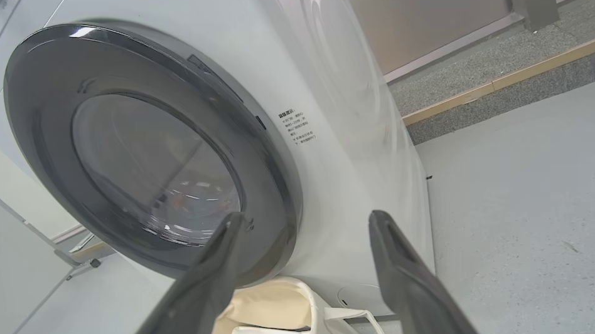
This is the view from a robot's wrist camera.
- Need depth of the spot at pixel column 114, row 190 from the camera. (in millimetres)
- 602 millimetres.
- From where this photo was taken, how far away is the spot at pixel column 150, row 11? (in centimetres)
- 35.7 centimetres.
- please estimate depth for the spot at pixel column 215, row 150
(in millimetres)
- 424 millimetres.
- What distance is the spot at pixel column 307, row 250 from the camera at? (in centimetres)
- 53.2 centimetres.
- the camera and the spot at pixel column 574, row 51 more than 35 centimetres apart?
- Yes.
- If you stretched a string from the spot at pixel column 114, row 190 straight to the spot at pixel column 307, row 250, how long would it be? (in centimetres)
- 38.9 centimetres.
